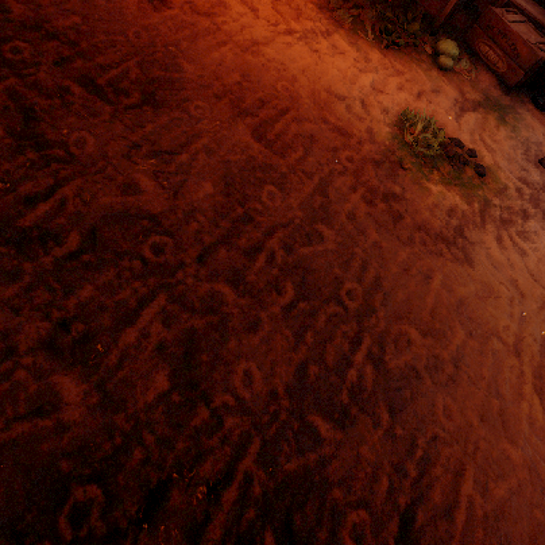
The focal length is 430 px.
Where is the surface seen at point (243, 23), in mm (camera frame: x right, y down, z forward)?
(-309, -2676, 4336)

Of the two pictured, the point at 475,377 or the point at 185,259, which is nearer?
the point at 185,259

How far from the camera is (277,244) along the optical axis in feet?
10.3

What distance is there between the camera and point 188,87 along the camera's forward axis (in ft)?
11.9

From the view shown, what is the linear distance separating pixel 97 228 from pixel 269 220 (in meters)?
1.17

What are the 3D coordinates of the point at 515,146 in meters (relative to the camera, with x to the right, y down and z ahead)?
(3.00, -1.56, 4.95)

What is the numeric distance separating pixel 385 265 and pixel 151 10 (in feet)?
10.7

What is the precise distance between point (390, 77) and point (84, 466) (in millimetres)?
4665

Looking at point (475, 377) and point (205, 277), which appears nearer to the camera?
point (205, 277)

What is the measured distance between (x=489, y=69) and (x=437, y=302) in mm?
4337

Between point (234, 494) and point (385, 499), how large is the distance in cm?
88

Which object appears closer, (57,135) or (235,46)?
(57,135)

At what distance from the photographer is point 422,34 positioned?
17.8 ft

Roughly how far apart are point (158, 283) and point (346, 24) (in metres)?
4.15

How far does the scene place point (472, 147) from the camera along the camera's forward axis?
464cm

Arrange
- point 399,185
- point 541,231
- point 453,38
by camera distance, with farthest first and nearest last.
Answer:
point 453,38 > point 541,231 > point 399,185

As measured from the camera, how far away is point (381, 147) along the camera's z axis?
13.4 feet

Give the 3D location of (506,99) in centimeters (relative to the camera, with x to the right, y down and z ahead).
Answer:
(322, -239, 545)

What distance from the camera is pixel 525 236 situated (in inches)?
164

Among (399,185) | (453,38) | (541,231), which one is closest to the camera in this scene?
(399,185)

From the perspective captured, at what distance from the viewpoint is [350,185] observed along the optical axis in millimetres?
3706

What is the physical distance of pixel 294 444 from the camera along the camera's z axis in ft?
8.52

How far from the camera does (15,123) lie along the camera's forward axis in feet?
9.68
